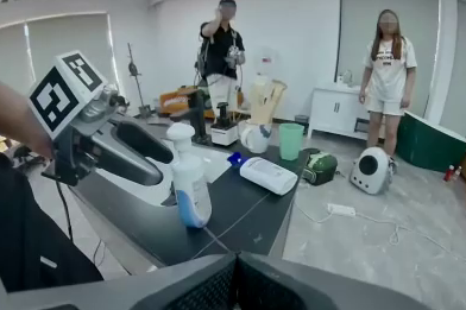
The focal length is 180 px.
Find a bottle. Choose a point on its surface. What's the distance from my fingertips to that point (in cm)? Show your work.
Where the fingertips would meet: pixel (229, 248), depth: about 10.7 cm
Bottle: pixel (195, 207), depth: about 26.7 cm
Ahead = object depth - fingertip depth = 26.7 - 10.7 = 16.0 cm
Right of the fingertips: about -6.2 cm
Down from the fingertips: about 1.3 cm
Distance = sqrt(ahead^2 + right^2 + down^2) = sqrt(16.0^2 + (-6.2)^2 + 1.3^2) = 17.2 cm
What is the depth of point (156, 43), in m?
3.561
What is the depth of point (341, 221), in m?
1.238
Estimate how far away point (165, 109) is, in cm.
343.3
